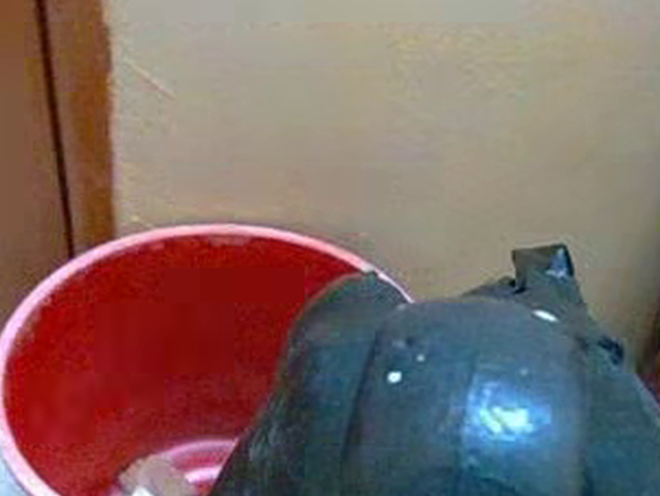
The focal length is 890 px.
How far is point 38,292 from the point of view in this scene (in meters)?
0.65

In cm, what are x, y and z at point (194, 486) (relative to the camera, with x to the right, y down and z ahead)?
(-12.3, 21.8, 81.7)

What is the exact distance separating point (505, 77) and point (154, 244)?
288mm

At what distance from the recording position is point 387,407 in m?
0.06

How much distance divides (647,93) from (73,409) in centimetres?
50.3

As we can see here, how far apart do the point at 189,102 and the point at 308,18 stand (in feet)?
0.35

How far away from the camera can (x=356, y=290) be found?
3.28 inches

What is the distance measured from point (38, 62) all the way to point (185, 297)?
0.22 metres

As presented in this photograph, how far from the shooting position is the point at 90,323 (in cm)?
69.5

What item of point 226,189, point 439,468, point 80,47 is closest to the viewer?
point 439,468

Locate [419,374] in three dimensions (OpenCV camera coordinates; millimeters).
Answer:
(6, 9, 61)

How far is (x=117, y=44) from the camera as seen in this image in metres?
0.59

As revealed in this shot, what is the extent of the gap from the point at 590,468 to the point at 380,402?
0.050 ft

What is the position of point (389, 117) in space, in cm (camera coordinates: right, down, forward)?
(4.3, -9.3, 63.8)

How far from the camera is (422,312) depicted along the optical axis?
6.7 cm

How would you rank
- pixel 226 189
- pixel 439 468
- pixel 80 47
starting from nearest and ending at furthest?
pixel 439 468 < pixel 80 47 < pixel 226 189

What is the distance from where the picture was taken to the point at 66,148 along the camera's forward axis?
2.149 ft

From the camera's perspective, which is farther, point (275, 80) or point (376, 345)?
point (275, 80)

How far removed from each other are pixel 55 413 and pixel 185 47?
30.4 cm

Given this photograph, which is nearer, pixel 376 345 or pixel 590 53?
pixel 376 345

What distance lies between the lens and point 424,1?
57.2cm

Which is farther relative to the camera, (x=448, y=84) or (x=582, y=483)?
(x=448, y=84)

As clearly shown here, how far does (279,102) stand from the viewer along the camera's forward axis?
24.76 inches
